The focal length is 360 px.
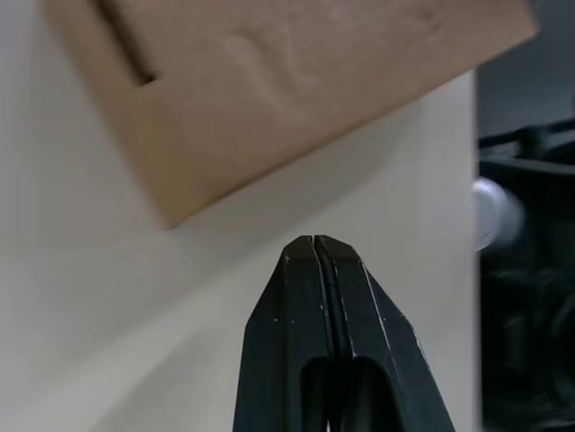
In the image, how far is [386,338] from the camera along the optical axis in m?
0.061

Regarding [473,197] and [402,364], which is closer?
[402,364]

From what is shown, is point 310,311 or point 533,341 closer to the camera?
point 310,311

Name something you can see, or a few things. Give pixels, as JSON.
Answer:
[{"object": "box", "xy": [269, 91]}]

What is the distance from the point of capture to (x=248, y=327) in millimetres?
65

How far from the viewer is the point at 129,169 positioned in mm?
120

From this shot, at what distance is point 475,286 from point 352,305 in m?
0.151

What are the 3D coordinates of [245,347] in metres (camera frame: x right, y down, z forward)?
(-0.007, 0.023, 0.061)

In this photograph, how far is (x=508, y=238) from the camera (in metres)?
0.336

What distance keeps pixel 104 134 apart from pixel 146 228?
3.4cm

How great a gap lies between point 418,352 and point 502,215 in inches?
13.48

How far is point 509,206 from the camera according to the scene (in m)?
0.351

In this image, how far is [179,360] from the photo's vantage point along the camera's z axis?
0.120 m

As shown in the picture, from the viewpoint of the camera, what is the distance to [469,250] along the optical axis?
18.6 cm

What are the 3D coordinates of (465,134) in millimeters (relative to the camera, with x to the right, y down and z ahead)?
(98, -45, 191)

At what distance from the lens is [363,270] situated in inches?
2.93
